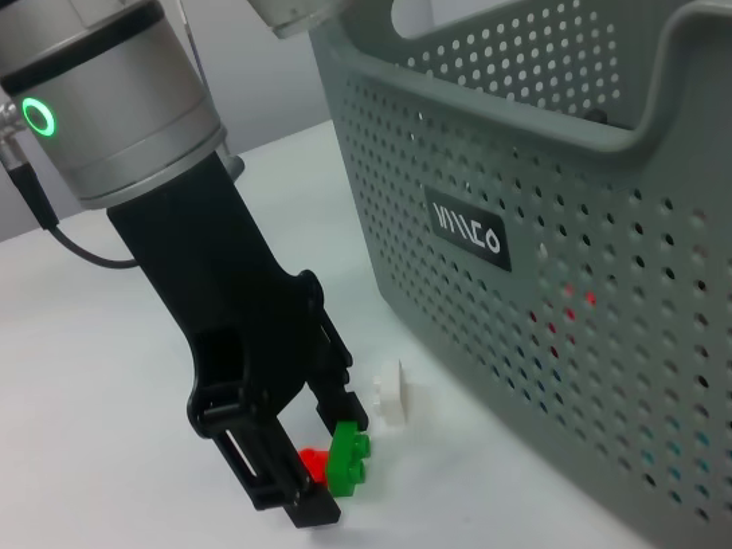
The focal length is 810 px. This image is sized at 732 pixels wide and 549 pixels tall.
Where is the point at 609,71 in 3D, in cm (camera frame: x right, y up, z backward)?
(14.8, 12.3, -49.9)

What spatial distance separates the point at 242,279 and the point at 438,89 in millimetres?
94

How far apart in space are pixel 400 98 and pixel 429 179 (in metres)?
0.032

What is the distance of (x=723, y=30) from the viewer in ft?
0.531

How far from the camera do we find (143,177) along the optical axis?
0.835 feet

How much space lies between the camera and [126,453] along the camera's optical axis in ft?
1.311

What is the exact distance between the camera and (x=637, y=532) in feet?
0.955

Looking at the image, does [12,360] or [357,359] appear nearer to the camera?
[357,359]

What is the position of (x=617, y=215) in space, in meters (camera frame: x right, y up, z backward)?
(0.068, 0.016, -0.221)

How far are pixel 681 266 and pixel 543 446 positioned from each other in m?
0.131

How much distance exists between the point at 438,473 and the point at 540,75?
0.847 ft

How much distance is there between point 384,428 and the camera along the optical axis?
14.64 inches

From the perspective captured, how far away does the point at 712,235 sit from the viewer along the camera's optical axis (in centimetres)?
19.4

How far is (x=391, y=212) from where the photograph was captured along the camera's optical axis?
37.1 cm

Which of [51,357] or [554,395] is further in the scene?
[51,357]

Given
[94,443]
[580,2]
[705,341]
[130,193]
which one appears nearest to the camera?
[705,341]

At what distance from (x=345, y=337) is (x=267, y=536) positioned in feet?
0.448

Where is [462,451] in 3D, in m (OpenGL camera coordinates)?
(0.041, -0.076, -0.348)

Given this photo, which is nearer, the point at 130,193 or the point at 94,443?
the point at 130,193

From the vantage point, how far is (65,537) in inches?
14.07

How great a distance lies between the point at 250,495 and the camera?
0.309 metres

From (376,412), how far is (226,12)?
1.674 feet

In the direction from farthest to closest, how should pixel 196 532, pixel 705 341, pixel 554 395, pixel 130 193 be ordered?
pixel 196 532
pixel 554 395
pixel 130 193
pixel 705 341
